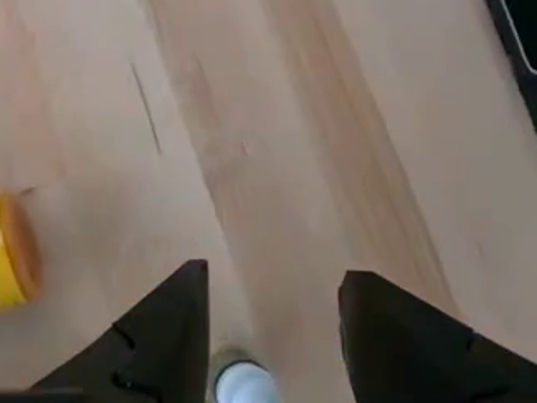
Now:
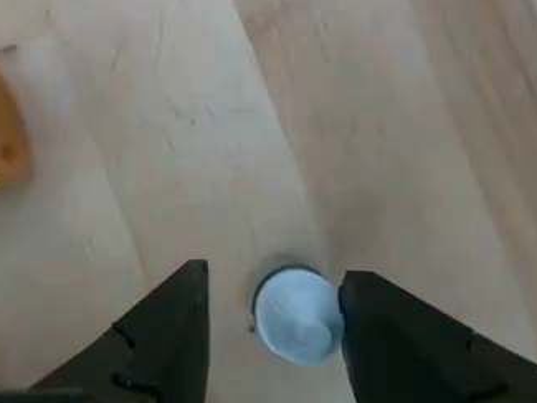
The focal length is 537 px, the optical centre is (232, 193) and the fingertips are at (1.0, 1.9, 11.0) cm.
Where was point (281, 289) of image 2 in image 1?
[237, 381]
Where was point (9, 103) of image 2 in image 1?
[30, 234]
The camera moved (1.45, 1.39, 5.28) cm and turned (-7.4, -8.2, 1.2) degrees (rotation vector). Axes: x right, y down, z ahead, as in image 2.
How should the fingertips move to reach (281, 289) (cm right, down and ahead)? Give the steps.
Same point in image 1: (237, 381)
Lens distortion: small
Without the rotation = (237, 381) rotated by (7.4, 8.2, -1.2) degrees = (316, 307)
Parallax in x = 316 - 281 = 35 px
Pixels from centre = 316 - 232 = 84 px
Depth = (focal length * move right - pixels from centre * move ahead) / parallax = (537 * 1.45 - 84 * 5.28) / 35 = (778.65 - 443.52) / 35 = 335.13 / 35 = 9.6 cm
Right of the camera = (x - centre x) * depth / focal length = (281 - 232) * 9.6 / 537 = 0.9 cm
Down from the camera = (y - centre y) * depth / focal length = (289 - 193) * 9.6 / 537 = 1.7 cm
From the fingertips = (right, down, depth) - fingertips = (0.9, 1.7, 9.6) - (1.0, 1.9, 11.0) = (-0.1, -0.2, -1.4) cm
Would the fingertips close on that exact spot? yes
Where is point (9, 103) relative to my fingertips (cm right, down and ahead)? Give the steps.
Same point in image 1: (30, 234)
Lens distortion: small
Without the rotation = (30, 234) rotated by (7.4, 8.2, -1.2) degrees = (114, 167)
Parallax in x = 114 - 9 = 105 px
Pixels from centre = 114 - 232 = -118 px
Depth = (focal length * move right - pixels from centre * move ahead) / parallax = (537 * 1.45 - (-118) * 5.28) / 105 = (778.65 - (-623.04)) / 105 = 1401.69 / 105 = 13.3 cm
Right of the camera = (x - centre x) * depth / focal length = (9 - 232) * 13.3 / 537 = -5.5 cm
Down from the camera = (y - centre y) * depth / focal length = (103 - 193) * 13.3 / 537 = -2.2 cm
From the fingertips = (right, down, depth) - fingertips = (-5.5, -2.2, 13.3) - (1.0, 1.9, 11.0) = (-6.5, -4.1, 2.3) cm
Would the fingertips close on that exact spot? no
